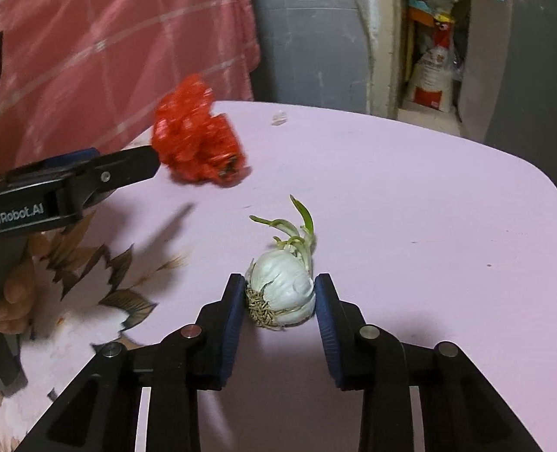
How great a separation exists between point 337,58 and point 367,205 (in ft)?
1.366

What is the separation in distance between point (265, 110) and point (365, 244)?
0.596 ft

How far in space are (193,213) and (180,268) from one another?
4.3cm

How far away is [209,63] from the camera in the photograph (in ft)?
1.095

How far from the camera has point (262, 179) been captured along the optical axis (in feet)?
0.608

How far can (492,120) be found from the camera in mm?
614

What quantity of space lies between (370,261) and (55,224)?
0.150 m

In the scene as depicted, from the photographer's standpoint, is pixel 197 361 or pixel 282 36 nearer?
pixel 197 361

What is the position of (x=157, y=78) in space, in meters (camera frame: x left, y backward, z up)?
(0.149, -0.267, 0.180)

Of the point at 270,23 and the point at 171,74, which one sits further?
the point at 270,23

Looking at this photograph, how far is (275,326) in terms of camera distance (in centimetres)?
11.6

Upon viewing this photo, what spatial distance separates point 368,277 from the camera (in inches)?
5.04

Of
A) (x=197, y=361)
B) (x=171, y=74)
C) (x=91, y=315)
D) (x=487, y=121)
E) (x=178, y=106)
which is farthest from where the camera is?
(x=487, y=121)

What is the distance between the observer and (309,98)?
20.80 inches

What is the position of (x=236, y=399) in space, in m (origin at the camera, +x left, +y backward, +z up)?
(0.018, -0.096, -0.075)

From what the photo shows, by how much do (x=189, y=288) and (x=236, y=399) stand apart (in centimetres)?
6.4

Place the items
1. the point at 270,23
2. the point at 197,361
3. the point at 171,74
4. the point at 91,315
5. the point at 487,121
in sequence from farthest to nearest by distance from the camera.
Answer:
the point at 487,121 > the point at 270,23 > the point at 171,74 > the point at 91,315 > the point at 197,361

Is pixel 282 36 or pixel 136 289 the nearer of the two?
pixel 136 289

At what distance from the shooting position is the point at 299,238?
0.137 m

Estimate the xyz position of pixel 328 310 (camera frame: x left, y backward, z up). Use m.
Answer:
(-0.018, -0.091, -0.030)

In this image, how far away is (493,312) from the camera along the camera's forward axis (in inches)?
3.91

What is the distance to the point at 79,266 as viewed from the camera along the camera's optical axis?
0.499 feet

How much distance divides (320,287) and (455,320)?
0.072 m
